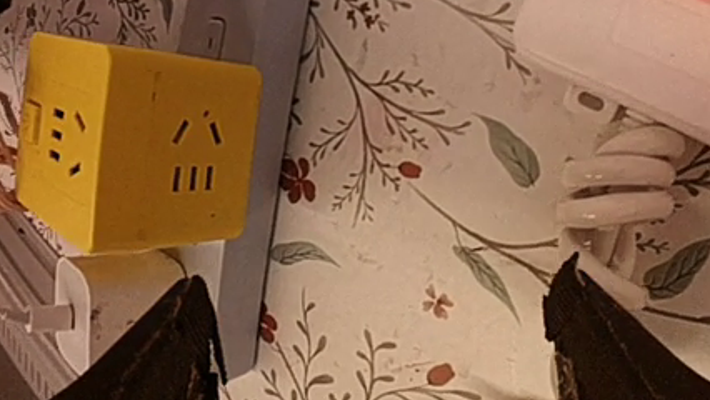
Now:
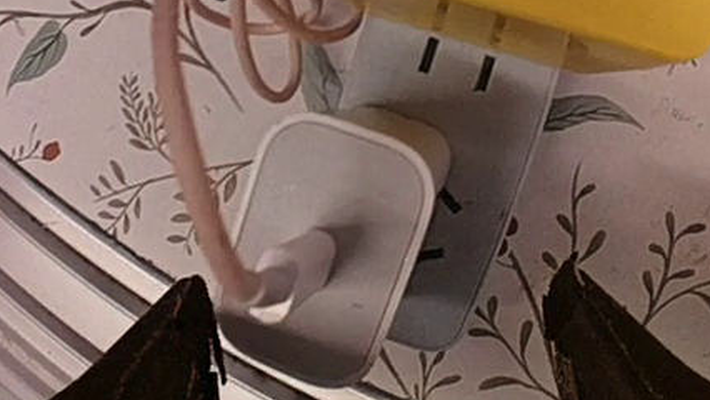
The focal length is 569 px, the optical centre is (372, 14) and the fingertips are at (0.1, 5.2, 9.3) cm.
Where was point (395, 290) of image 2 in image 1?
[86, 341]
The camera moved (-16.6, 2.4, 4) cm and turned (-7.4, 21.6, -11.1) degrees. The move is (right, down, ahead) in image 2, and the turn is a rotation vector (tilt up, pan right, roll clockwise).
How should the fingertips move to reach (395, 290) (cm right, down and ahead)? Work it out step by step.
Same point in image 1: (86, 341)
Lens distortion: too large to triangulate
Estimated depth: about 7.5 cm
Right of the camera: about 0.3 cm
Down from the camera: about 3.9 cm
Offset = (right, down, depth) - fingertips = (0.3, 3.9, 7.5) - (0.1, 5.2, 9.3) = (0.2, -1.3, -1.8) cm
Between the fingers? no
